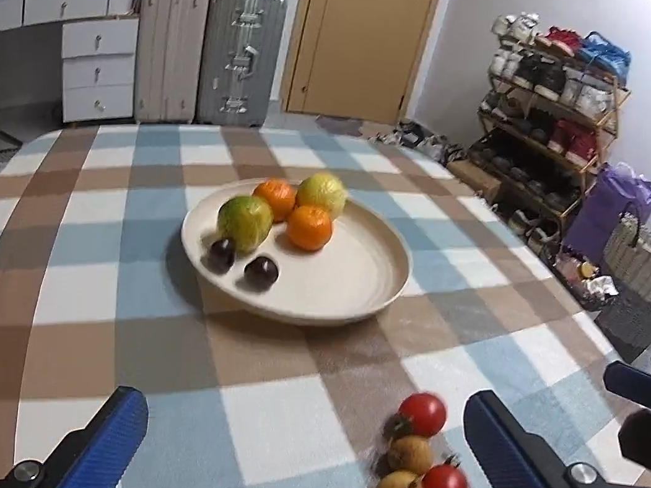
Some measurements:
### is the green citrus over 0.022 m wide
Yes

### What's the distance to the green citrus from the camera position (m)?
0.29 m

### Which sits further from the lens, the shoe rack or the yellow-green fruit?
The shoe rack

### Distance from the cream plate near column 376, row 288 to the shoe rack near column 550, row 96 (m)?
1.53 m

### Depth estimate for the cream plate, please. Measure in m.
0.32 m

